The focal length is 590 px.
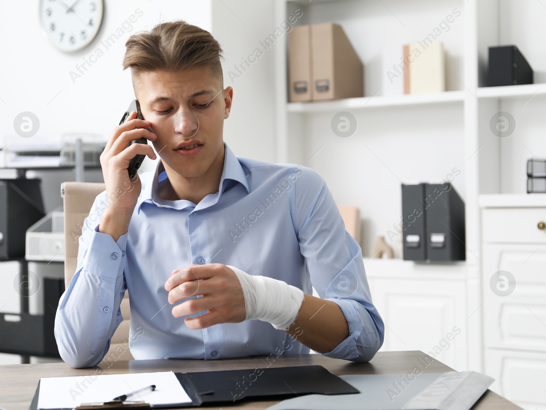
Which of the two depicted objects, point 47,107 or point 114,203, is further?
point 47,107

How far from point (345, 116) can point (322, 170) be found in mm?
288

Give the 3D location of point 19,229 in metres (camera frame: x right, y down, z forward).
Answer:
(-1.18, 0.12, 2.75)

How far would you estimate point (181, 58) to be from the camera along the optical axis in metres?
1.24

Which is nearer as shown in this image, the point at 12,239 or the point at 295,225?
the point at 295,225

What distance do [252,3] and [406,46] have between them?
0.71 meters

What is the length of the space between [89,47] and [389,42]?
4.62ft

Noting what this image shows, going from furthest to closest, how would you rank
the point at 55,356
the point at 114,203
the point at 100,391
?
1. the point at 55,356
2. the point at 114,203
3. the point at 100,391

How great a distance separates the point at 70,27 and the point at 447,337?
7.28ft

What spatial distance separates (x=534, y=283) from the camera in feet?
7.32

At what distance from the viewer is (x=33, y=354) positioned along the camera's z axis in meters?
2.61

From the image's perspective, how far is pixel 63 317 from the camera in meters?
1.17

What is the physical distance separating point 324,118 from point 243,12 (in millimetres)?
648

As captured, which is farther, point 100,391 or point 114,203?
point 114,203

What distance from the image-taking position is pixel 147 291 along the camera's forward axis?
1240 millimetres

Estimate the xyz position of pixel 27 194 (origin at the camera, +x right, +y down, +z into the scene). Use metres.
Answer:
(-1.16, -0.05, 2.79)

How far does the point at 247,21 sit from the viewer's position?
2623 mm

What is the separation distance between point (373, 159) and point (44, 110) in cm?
163

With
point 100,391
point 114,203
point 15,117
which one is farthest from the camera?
point 15,117

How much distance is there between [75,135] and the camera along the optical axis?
2.64m

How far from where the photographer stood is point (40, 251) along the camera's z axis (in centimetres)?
263

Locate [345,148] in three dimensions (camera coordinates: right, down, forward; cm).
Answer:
(35, -27, 288)

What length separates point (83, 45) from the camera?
9.18 feet
